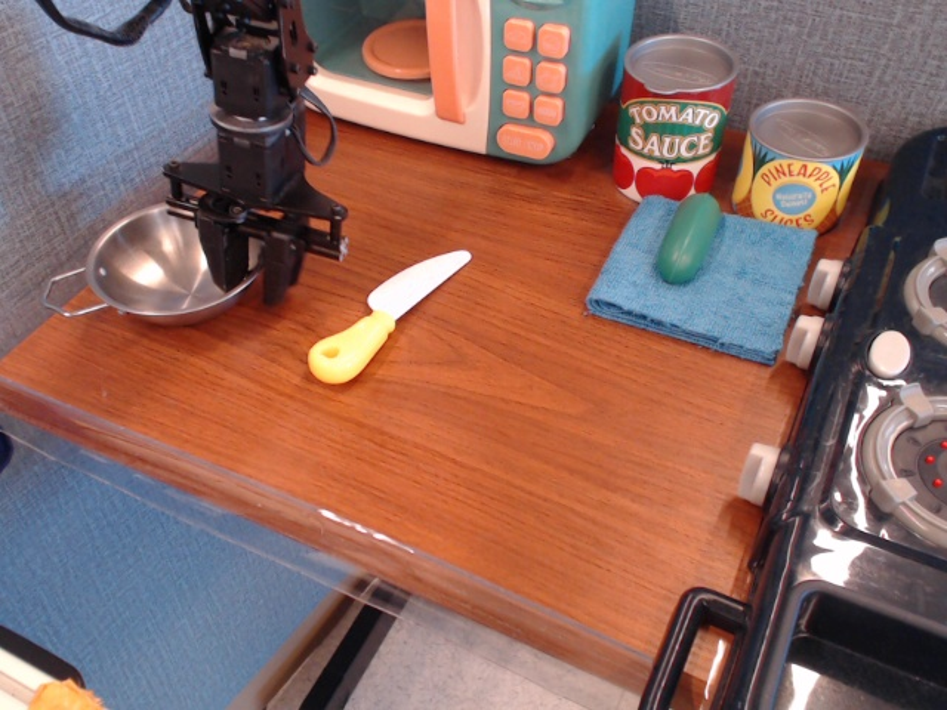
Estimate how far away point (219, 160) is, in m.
0.451
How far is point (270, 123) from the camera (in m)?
0.433
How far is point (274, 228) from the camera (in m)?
0.477
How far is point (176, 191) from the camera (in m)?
0.483
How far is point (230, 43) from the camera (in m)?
0.415
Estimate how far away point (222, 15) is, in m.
0.430
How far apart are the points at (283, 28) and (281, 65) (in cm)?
2.7
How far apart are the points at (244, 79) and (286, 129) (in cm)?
3.2
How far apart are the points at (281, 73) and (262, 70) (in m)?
0.014
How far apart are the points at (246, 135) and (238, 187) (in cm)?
3.7
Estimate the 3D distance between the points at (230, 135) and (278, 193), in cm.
4.6
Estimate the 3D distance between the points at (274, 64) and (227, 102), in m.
0.031
